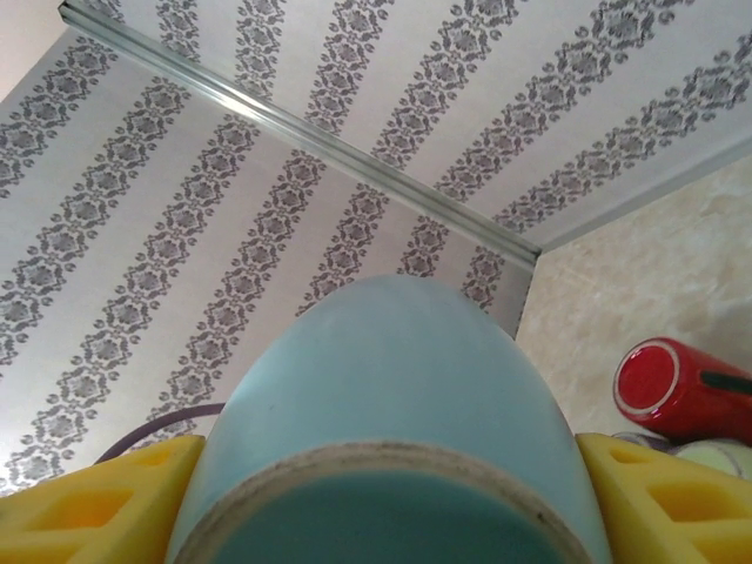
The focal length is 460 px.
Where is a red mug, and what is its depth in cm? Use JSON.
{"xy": [679, 393], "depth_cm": 37.1}
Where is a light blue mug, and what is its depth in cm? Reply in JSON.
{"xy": [393, 434], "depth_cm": 6.1}
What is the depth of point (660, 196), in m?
0.64
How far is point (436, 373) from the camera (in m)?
0.07
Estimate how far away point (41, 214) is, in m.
0.70
